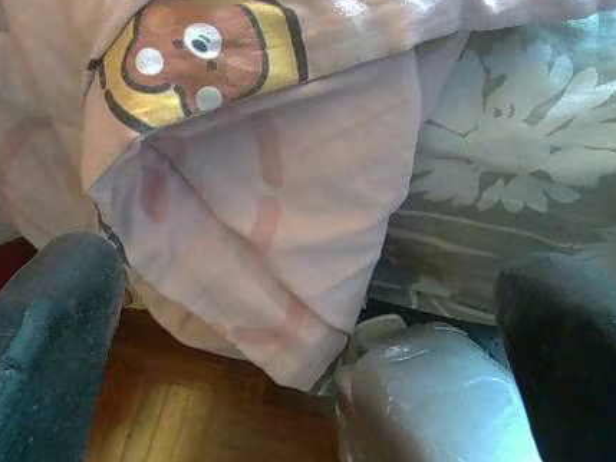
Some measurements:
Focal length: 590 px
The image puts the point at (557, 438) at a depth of 85 millimetres.
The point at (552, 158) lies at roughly 279 millimetres from the camera.
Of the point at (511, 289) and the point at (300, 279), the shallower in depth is the point at (511, 289).
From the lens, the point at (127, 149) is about 194 millimetres away.
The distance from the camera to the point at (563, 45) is 262 millimetres.
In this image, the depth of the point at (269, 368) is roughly 290 millimetres.
